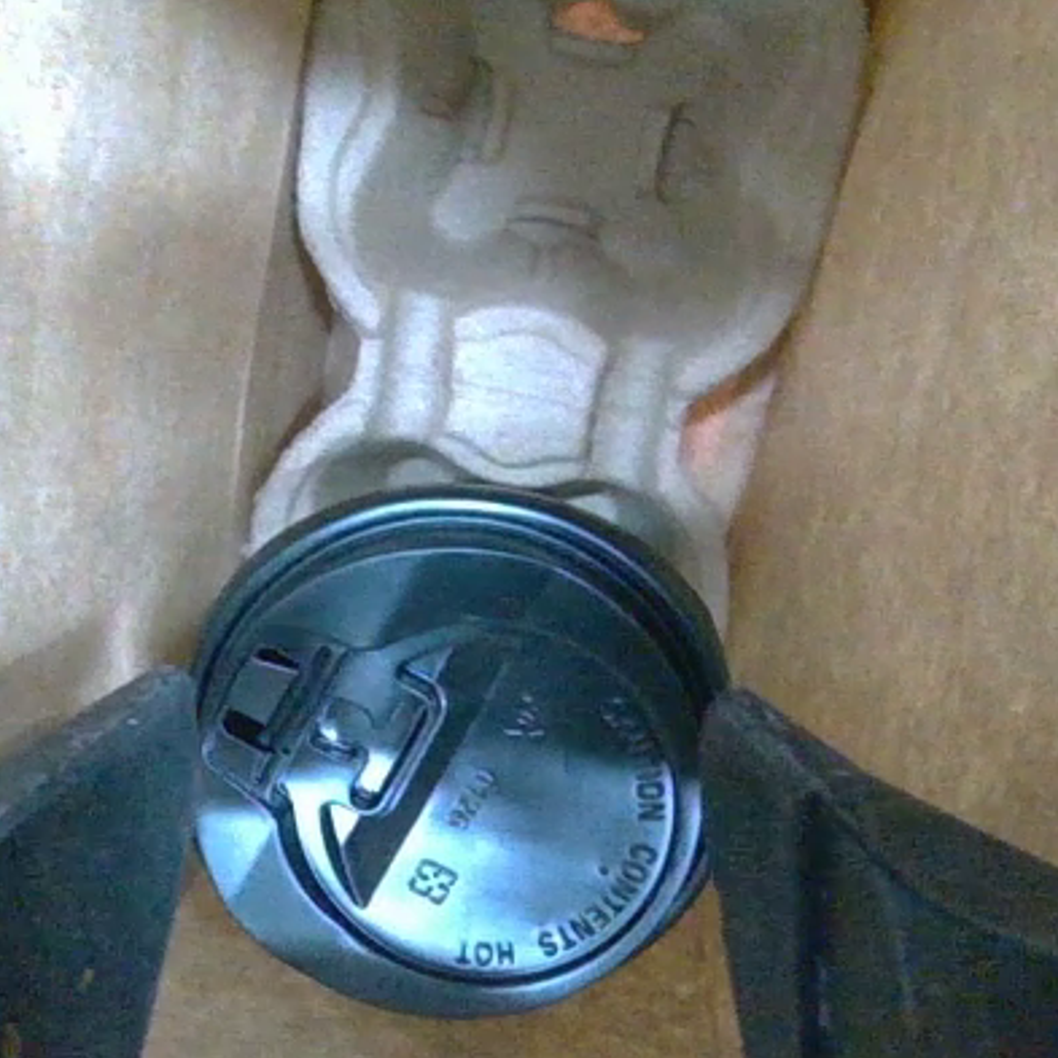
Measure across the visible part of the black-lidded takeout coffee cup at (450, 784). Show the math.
True size ≈ 7.8 cm
Edge pixels: (433, 1012), (472, 491)
Size in the image = √((472 - 433)² + (1012 - 491)²) = 522 px
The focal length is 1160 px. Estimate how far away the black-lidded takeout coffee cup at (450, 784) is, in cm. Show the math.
Depth = focal length · true size / size in the image = 1160 · 7.8 / 522 = 17.3 cm
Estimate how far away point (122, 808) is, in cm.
11.9
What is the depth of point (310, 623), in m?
0.176
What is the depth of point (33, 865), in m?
0.097
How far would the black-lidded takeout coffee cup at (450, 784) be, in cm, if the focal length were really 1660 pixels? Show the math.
Depth = focal length · true size / size in the image = 1660 · 7.8 / 522 = 24.8 cm
